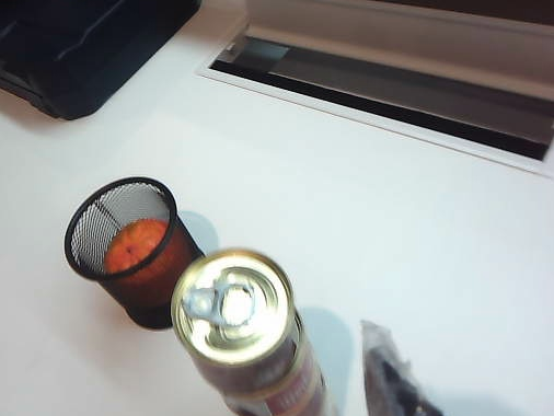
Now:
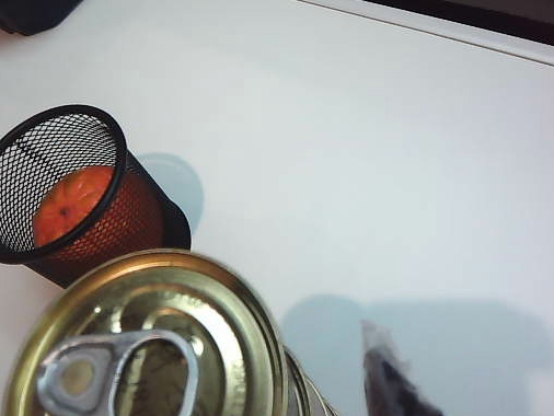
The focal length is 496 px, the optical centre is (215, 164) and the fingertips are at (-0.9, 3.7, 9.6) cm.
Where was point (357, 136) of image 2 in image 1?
[331, 200]
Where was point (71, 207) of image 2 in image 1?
[134, 246]
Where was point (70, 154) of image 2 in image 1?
[129, 211]
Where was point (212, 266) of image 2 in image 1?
[259, 256]
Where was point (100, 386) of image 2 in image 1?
[213, 304]
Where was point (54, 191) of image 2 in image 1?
[119, 236]
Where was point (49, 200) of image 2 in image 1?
[117, 242]
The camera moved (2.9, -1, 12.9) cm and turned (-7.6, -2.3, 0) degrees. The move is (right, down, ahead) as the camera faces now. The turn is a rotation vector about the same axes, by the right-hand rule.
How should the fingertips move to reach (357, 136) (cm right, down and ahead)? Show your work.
Same point in image 1: (331, 200)
Lens distortion: small
With the camera's turn undone = (331, 200) rotated by (7.6, 2.3, 0) degrees = (352, 134)
Parallax in x = 352 − 357 = -5 px, too small to triangulate
Depth by eye ≈ 32.0 cm
Right of the camera = (x − centre x) × depth ÷ focal length = (357 − 215) × 32.0 ÷ 496 = 9.2 cm
Down from the camera = (y − centre y) × depth ÷ focal length = (136 − 164) × 32.0 ÷ 496 = -1.8 cm
From the fingertips = (right, down, depth) − fingertips = (9.2, -1.8, 32.0) − (-0.9, 3.7, 9.6) = (10.1, -5.5, 22.4) cm
Between the fingers? no
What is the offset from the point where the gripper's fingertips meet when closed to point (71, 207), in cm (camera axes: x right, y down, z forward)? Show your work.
Same point in image 1: (134, 246)
Lens distortion: small
With the camera's turn undone = (134, 246) rotated by (7.6, 2.3, 0) degrees = (155, 179)
Parallax in x = 155 − 71 = 84 px
Pixels from centre = 155 − 215 = -60 px
Depth = (focal length × move right − pixels from centre × move ahead) ÷ parallax = (496 × 2.9 − (-60) × 12.9) ÷ 84 = (1438.4 − (-774)) ÷ 84 = 2212.4 ÷ 84 = 26.3 cm
Right of the camera = (x − centre x) × depth ÷ focal length = (71 − 215) × 26.3 ÷ 496 = -7.6 cm
Down from the camera = (y − centre y) × depth ÷ focal length = (207 − 164) × 26.3 ÷ 496 = 2.3 cm
From the fingertips = (right, down, depth) − fingertips = (-7.6, 2.3, 26.3) − (-0.9, 3.7, 9.6) = (-6.7, -1.4, 16.7) cm
Between the fingers? no
